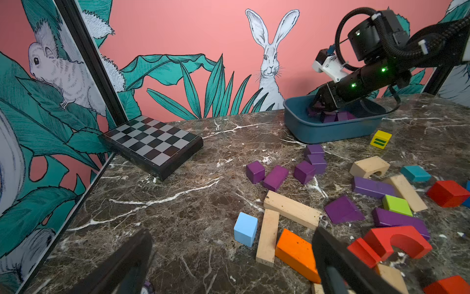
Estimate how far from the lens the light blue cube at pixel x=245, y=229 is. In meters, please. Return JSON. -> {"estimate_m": 0.241}
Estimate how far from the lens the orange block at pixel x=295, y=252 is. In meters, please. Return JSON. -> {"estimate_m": 0.215}
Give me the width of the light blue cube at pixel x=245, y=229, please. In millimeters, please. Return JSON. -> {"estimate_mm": 32}
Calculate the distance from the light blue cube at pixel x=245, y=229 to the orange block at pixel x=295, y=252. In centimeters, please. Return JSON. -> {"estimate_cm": 7.0}
